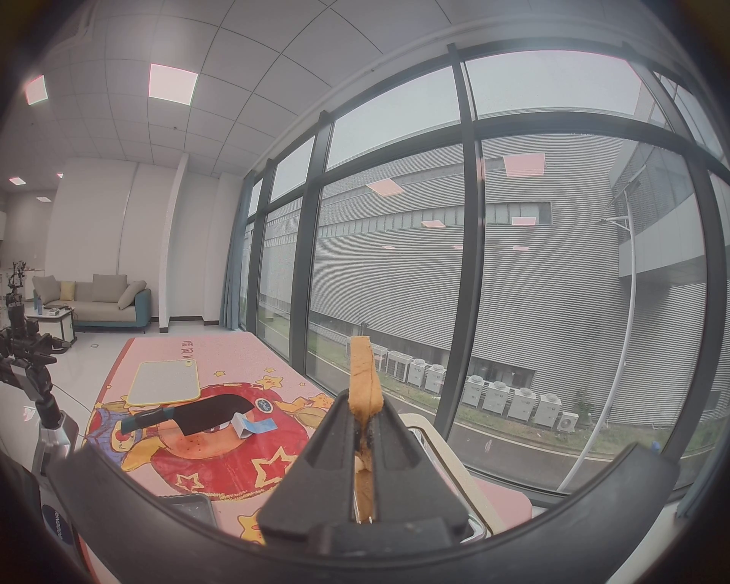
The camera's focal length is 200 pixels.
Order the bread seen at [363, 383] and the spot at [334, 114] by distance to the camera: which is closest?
The bread seen at [363, 383] is nearer.
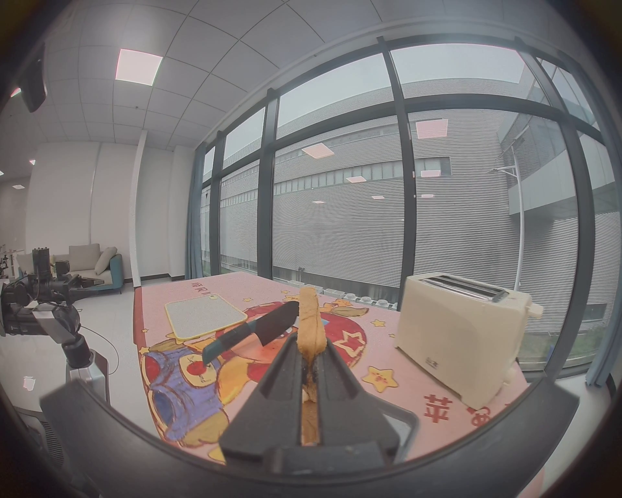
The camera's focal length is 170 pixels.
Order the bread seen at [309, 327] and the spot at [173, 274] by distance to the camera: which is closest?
The bread seen at [309, 327] is nearer.
